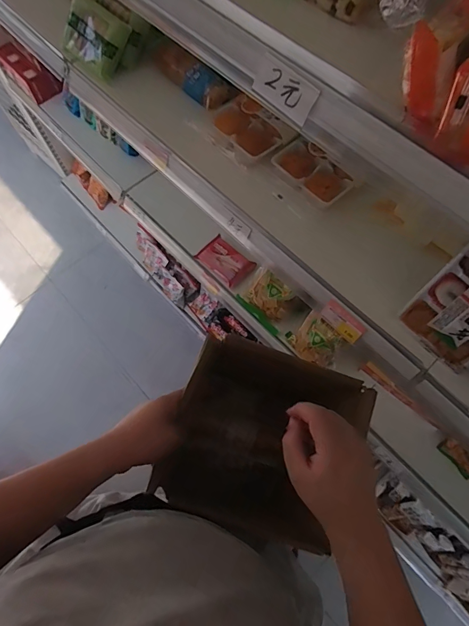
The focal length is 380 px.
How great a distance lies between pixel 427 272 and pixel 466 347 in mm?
123

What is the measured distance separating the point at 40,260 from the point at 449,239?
1758mm

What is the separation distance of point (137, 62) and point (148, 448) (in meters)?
0.774

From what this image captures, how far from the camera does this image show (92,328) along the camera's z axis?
1765mm

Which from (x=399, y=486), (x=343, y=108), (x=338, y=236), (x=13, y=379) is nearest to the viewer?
(x=343, y=108)

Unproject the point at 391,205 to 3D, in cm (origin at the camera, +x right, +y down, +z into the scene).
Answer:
(25.5, -17.5, 61.8)

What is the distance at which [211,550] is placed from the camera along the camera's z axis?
15.42 inches

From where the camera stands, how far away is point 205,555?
377 millimetres

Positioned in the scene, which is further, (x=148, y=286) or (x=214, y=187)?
(x=148, y=286)

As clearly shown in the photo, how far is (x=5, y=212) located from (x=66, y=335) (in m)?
0.720

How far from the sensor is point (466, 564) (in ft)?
3.738

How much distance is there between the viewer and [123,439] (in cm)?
45.9

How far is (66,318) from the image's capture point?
68.80 inches

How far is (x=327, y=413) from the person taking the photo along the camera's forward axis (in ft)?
1.282

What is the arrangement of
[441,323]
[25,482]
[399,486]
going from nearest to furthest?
1. [25,482]
2. [441,323]
3. [399,486]

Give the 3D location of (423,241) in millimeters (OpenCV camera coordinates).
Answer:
(300, -113, 604)

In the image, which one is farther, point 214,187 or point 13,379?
point 13,379

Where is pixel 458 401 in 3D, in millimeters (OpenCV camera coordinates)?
(311, 123, 528)

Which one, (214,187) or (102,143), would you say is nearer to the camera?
(214,187)

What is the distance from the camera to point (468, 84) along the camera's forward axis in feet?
0.818

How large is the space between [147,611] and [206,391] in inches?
17.22

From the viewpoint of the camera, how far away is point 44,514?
411 mm

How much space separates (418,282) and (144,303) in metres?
1.404
